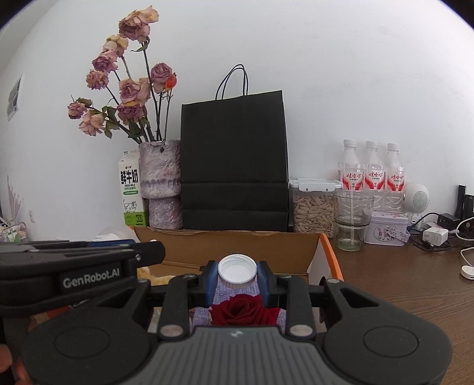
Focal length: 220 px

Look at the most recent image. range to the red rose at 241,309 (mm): 156
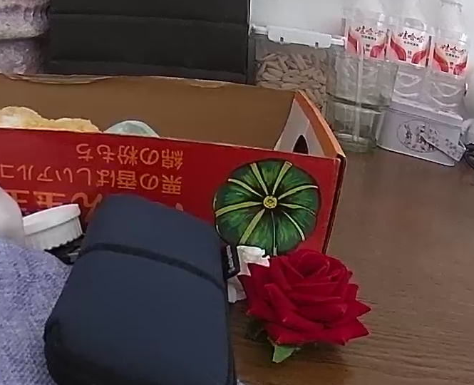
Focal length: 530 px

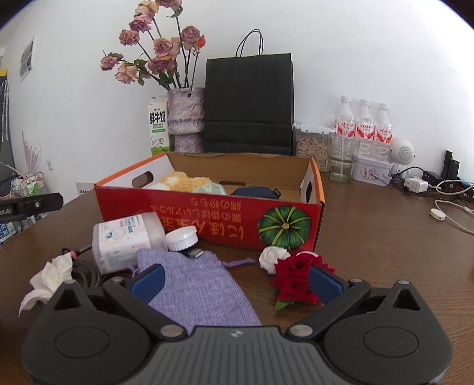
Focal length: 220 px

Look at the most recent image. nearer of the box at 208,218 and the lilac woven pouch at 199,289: lilac woven pouch
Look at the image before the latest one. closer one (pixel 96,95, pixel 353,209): pixel 353,209
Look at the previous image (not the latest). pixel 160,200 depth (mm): 293
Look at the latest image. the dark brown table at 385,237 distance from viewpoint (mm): 280
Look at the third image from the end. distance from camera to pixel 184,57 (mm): 540
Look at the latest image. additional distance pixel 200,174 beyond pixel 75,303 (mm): 419
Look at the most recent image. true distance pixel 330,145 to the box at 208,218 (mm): 423
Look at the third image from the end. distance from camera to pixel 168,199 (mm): 552
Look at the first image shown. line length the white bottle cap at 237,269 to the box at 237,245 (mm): 200
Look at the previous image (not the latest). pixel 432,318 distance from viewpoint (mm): 284
